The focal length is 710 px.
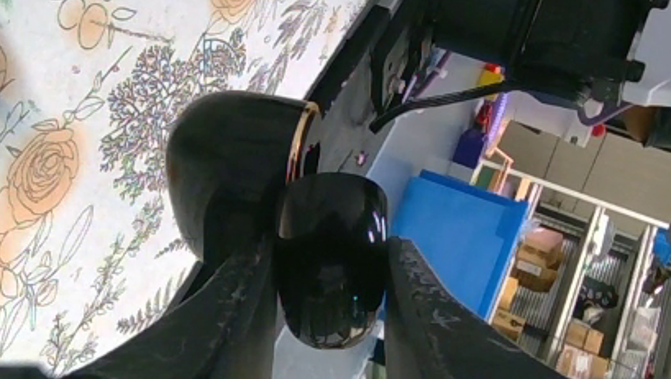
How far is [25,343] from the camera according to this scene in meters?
0.214

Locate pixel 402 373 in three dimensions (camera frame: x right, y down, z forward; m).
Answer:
(0.009, 0.026, 0.099)

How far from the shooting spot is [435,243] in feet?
2.174

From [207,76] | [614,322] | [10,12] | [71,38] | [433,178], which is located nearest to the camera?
[10,12]

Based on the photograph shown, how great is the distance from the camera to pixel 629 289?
4.162 metres

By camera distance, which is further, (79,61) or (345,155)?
(345,155)

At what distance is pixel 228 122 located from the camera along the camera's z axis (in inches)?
5.38

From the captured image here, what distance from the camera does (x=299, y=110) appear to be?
5.40 inches

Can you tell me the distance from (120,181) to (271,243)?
0.373 ft

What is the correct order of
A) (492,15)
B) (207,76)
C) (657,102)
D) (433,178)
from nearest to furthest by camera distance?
1. (207,76)
2. (657,102)
3. (492,15)
4. (433,178)

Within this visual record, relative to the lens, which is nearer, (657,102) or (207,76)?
(207,76)

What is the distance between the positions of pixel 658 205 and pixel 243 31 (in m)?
4.409

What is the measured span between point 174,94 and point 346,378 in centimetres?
56.2

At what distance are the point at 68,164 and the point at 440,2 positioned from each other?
0.337m

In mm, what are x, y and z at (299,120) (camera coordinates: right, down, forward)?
(-7, -13, 136)

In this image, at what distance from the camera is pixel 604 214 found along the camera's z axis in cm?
436.9

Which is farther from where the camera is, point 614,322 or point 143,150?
point 614,322

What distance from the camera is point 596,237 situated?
14.193 feet

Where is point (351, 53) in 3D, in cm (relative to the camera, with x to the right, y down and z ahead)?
(1.0, -8.1, 41.5)

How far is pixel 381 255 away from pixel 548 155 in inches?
184.85

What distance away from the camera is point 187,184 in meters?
0.140

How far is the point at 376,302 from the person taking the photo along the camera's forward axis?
0.137 meters

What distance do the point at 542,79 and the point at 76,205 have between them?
0.331 metres
